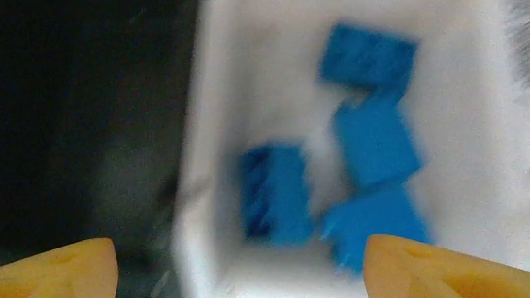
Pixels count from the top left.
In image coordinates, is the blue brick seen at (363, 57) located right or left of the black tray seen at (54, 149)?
right
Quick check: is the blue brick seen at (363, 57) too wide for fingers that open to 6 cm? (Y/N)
N
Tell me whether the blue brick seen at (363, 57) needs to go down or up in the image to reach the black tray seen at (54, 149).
down
